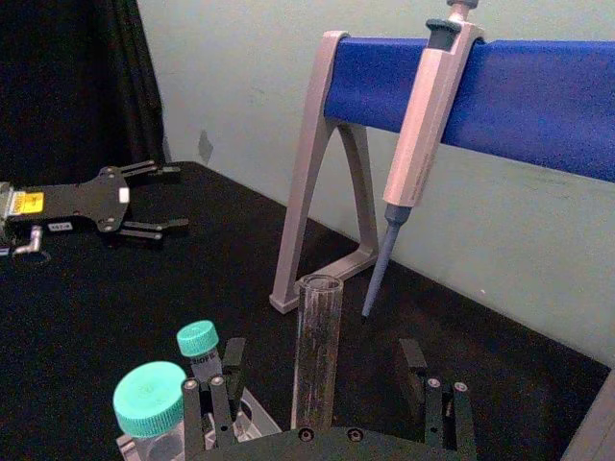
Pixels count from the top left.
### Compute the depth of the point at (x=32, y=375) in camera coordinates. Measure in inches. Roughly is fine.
13 in.

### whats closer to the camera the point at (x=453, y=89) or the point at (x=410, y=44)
The point at (x=453, y=89).

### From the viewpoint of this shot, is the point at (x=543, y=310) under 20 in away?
Yes.

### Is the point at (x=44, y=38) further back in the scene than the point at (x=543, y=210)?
Yes.

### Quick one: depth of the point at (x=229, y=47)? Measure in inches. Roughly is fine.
25 in.

